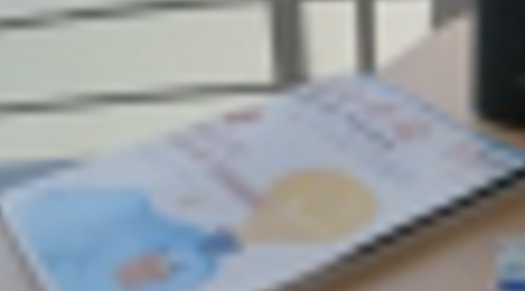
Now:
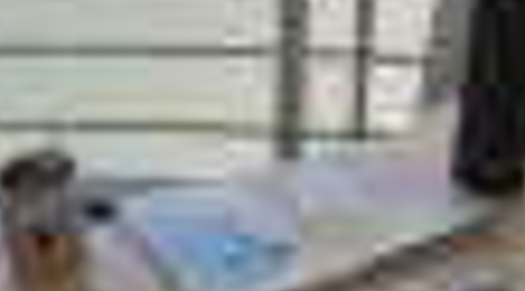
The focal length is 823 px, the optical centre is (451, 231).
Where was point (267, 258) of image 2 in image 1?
[195, 258]
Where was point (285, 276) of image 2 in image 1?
[221, 288]
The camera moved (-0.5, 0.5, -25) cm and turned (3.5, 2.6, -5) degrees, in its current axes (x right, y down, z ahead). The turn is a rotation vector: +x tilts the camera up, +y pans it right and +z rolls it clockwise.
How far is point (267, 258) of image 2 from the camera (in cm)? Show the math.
Same point in image 1: (195, 258)
Lens distortion: too large to triangulate
Depth: about 65.4 cm
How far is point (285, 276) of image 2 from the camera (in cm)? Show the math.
Same point in image 1: (221, 288)
Lens distortion: too large to triangulate
Depth: about 63.1 cm
